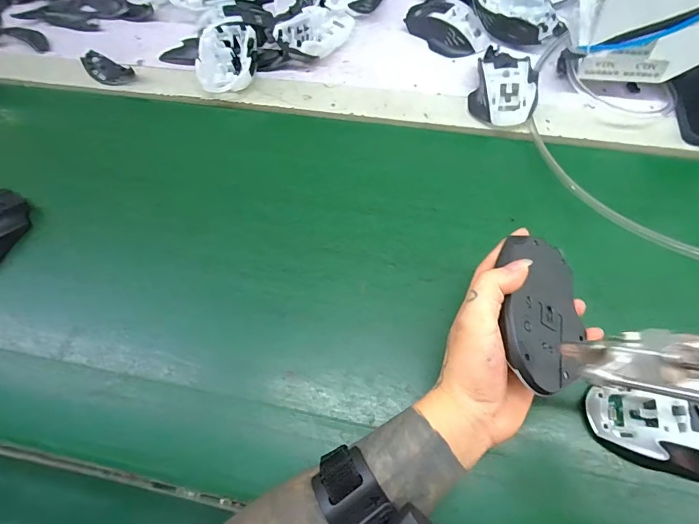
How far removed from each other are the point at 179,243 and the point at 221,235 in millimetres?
43

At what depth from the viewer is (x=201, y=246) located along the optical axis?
1.400ft

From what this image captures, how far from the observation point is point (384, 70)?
51.9 cm

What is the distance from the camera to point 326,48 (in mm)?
530

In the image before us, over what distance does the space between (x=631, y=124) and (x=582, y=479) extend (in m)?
0.37

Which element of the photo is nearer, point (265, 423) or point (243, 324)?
point (265, 423)

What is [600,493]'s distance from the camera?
0.977 feet

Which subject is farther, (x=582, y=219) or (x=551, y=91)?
(x=551, y=91)

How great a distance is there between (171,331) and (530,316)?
12.23 inches

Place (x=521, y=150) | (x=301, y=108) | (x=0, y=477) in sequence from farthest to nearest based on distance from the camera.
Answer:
(x=301, y=108), (x=521, y=150), (x=0, y=477)

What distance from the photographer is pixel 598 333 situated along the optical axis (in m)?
0.28

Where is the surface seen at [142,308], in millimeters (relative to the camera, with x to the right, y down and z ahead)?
(-198, 45, 397)

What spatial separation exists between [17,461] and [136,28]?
55.4 centimetres

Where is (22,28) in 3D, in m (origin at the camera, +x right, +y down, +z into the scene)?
(-0.471, -0.337, 0.605)

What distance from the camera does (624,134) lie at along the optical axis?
1.421ft

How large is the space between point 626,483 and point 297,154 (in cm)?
43.2

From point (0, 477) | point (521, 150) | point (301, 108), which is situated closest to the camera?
point (0, 477)

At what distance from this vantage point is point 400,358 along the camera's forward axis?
13.81 inches

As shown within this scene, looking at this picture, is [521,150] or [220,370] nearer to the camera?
[220,370]

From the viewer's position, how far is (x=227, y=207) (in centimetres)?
44.5

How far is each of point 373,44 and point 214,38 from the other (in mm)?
205

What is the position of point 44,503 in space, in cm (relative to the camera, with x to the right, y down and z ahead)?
(-23.5, 18.7, 32.3)

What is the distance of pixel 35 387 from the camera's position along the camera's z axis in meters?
0.37
